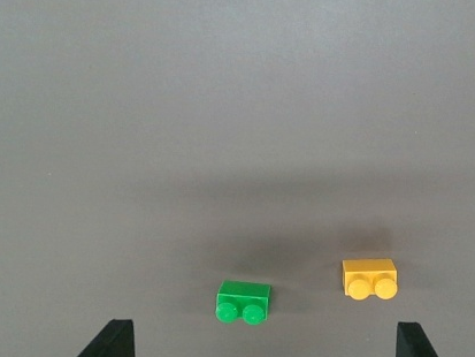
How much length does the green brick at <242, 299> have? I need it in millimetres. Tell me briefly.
About 62 mm.

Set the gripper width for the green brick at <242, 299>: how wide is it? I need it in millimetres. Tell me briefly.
That'd be about 44 mm.

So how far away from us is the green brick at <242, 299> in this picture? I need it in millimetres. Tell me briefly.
Maybe 537 mm.

